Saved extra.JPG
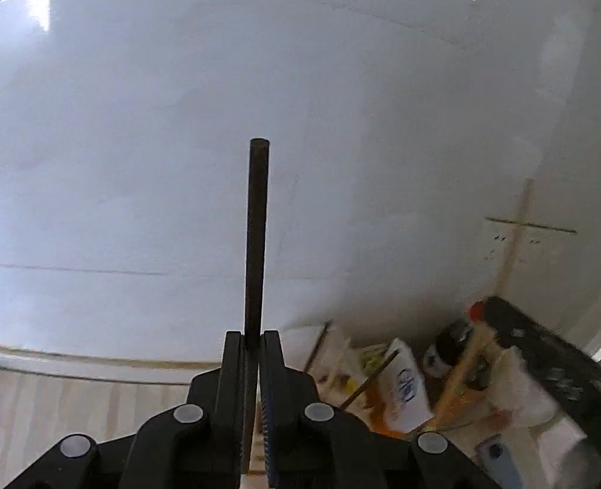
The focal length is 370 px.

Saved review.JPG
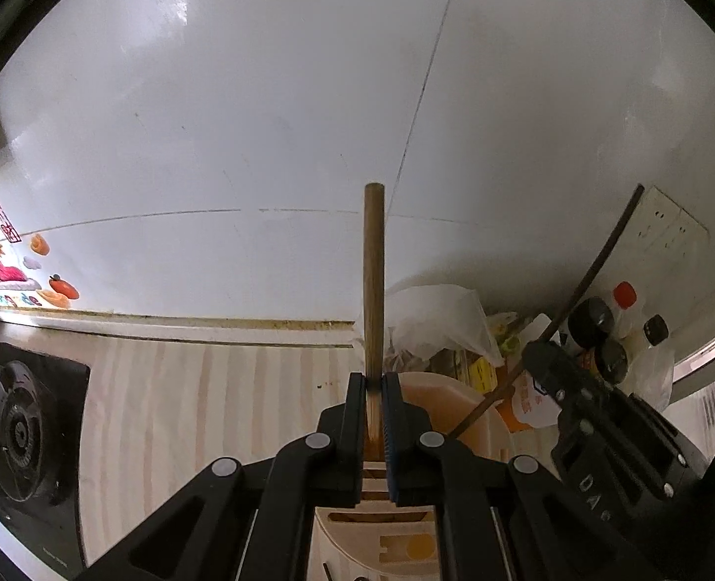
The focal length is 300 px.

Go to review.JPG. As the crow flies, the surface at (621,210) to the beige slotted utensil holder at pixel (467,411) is 0.26 metres.
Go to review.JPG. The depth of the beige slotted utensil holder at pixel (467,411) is 0.19 metres.
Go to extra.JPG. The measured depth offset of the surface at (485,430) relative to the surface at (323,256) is 0.14 metres.
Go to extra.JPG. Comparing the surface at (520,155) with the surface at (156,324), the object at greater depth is the surface at (156,324).
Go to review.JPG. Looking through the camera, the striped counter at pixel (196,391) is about 0.35 metres away.
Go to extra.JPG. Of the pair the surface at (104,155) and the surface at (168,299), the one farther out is the surface at (168,299).
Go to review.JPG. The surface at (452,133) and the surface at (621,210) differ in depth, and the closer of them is the surface at (452,133).
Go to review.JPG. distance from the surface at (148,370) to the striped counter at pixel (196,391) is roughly 0.09 metres
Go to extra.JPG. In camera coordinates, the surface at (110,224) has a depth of 0.33 metres.
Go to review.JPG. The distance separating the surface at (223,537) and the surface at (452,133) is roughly 0.22 metres.
